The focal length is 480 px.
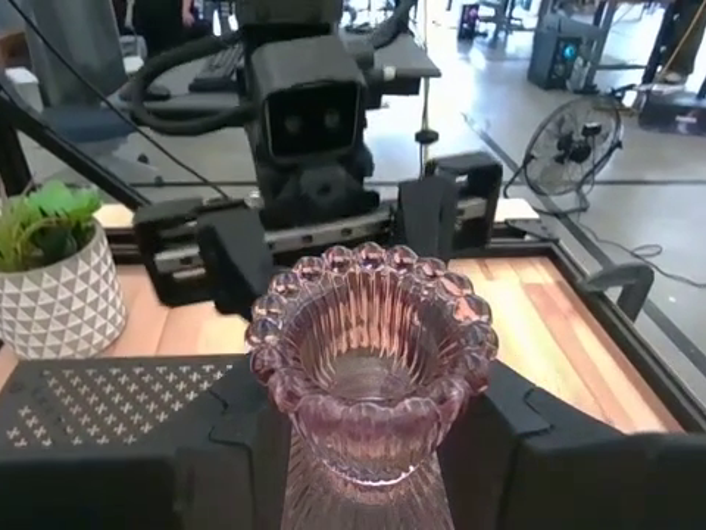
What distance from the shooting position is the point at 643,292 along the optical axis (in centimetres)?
64.5

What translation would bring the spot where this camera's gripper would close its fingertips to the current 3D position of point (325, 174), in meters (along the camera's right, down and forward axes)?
(-0.015, -0.065, 0.129)

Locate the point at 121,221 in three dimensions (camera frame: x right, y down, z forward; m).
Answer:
(-0.366, -0.069, 0.721)

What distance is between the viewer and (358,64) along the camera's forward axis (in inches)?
8.74

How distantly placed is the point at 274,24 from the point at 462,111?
411.4 cm

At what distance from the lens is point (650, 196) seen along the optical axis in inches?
113.93

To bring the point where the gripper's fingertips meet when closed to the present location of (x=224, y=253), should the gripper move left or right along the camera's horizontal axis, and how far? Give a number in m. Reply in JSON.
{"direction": "left", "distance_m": 0.058}

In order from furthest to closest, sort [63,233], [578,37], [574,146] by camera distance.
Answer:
[578,37]
[574,146]
[63,233]

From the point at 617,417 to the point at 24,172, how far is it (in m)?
0.719

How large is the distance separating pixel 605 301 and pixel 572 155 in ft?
7.286

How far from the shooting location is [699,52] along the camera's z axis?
13.102 feet

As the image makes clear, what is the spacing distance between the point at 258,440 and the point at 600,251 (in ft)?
8.571

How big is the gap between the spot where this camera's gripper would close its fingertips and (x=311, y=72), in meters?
0.146

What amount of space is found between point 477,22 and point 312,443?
6355mm

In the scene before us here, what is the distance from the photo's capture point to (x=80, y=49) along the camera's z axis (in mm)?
2502

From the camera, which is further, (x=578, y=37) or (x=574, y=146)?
(x=578, y=37)

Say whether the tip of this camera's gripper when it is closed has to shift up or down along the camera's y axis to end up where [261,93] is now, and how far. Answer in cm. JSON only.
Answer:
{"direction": "up", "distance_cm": 9.6}

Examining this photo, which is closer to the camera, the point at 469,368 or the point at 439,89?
the point at 469,368

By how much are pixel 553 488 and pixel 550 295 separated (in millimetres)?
631

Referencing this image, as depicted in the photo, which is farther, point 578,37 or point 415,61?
point 578,37

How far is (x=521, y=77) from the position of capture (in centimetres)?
508.9

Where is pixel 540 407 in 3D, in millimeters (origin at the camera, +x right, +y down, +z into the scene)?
(27, 20, 71)

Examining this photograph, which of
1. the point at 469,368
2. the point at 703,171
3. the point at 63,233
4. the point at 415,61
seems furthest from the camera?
the point at 703,171

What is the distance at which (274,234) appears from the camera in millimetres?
236

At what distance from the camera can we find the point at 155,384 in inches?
12.15

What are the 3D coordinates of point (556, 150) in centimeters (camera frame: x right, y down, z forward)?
(106.1, -59.8, 259.6)

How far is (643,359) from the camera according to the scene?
53.5cm
